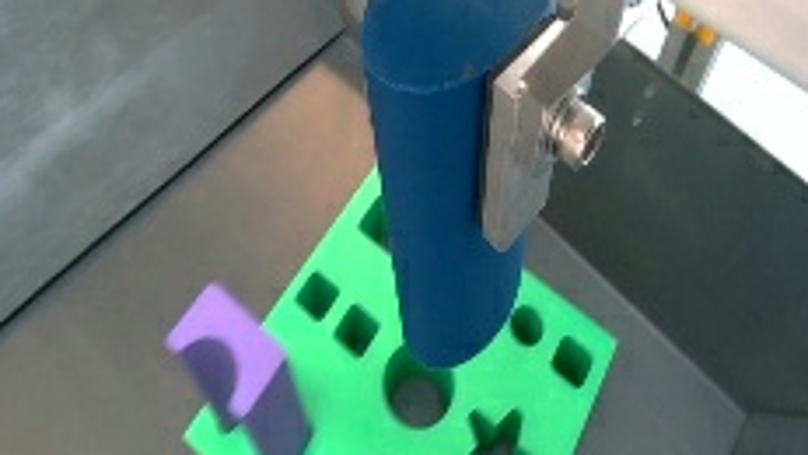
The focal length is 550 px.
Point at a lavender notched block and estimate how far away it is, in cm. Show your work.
Location: (229, 358)
Edge pixels: (189, 313), (302, 443)
Span in pixels = sqrt((302 - 189)**2 + (443 - 313)**2) = 172 px
Real span ~ 10.1 cm
Distance = focal length * real span / span in pixels = 550 * 10.1 / 172 = 32.3 cm
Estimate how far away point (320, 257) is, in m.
0.441
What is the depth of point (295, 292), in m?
0.427
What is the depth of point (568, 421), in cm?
39.4
